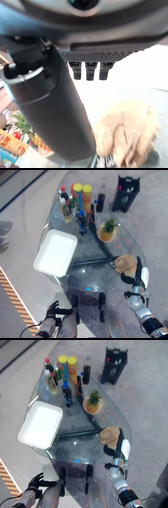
Q: Compute the depth of the spot at 22,163 in camera coordinates. Answer in millimetres. Just the number.
A: 489
Q: What is the Euclidean distance between the spot at 159,7 and the spot at 17,157? Answer in millimetres. Just the number.
A: 752
Q: How far does the spot at 51,110 sit from the spot at 62,92? Answer in millimetres. Just the number.
A: 13
Q: Estimate the distance between the camera and the spot at 62,92. Answer in millimetres. Just the number.
A: 62
